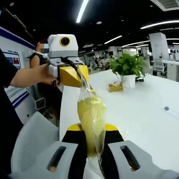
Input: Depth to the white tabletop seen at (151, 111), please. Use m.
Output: 0.324
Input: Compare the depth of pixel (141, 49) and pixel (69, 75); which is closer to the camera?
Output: pixel (69, 75)
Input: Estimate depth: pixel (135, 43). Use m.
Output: 4.020
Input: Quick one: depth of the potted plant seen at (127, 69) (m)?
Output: 0.595
